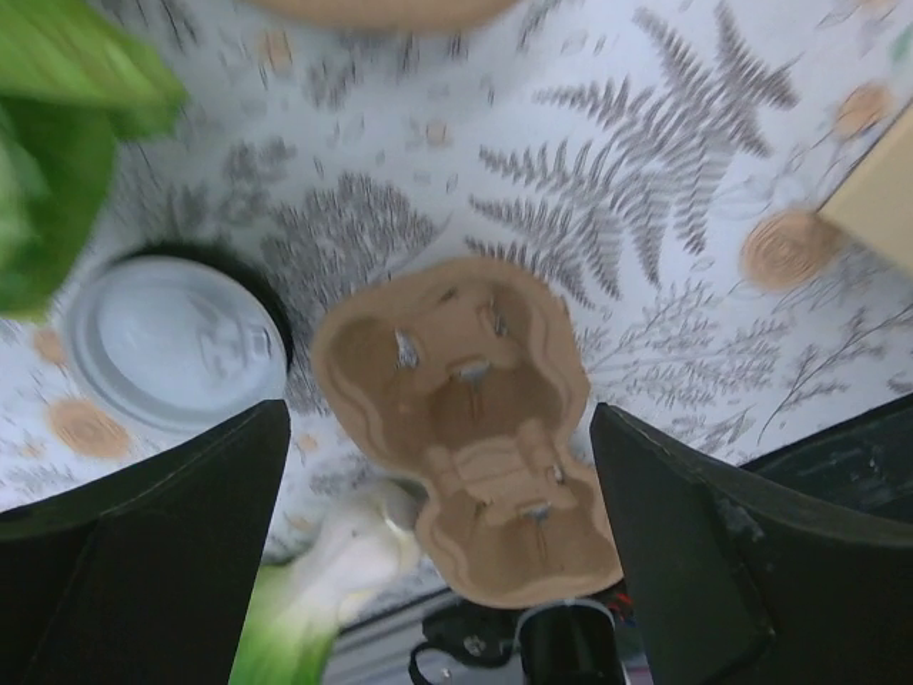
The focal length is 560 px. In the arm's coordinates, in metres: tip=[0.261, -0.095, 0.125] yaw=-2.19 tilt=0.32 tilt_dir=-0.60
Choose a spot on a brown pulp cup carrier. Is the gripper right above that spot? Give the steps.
Brown pulp cup carrier: at (448, 367)
Spot straight below the gripper: (443, 293)
Offset right in the picture: about 0.002 m
Offset up in the picture: about -0.060 m
Picture right, in the arm's axes = (cos(yaw), sin(yaw)) = (cos(-2.19), sin(-2.19)) = (-0.580, -0.814)
Picture up, in the arm's axes = (-sin(yaw), cos(yaw)) = (0.814, -0.580)
Move = offset right * picture right + offset up * picture up = 0.002 * (-0.580, -0.814) + (-0.060) * (0.814, -0.580) = (-0.050, 0.033) m
New position = tip + move = (0.261, -0.095) + (-0.050, 0.033) = (0.211, -0.062) m
Length of the move = sqrt((-0.050)^2 + 0.033^2) = 0.060 m
Lined up (within 0.02 m)? 0.060 >= 0.02, so no
